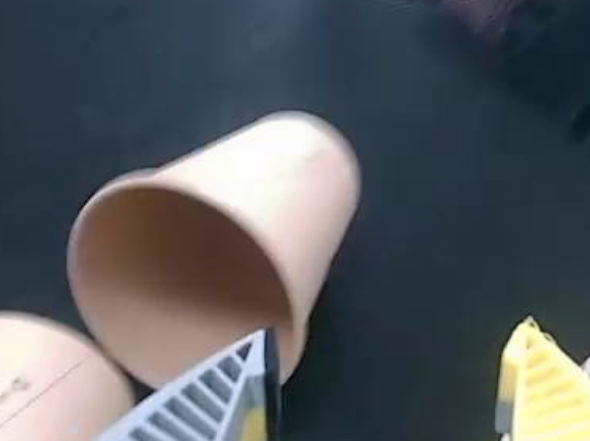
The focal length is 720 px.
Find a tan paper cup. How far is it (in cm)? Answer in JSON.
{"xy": [206, 250], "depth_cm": 25.4}
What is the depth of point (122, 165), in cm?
28.1
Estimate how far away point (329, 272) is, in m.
0.282
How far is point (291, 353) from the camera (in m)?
0.195
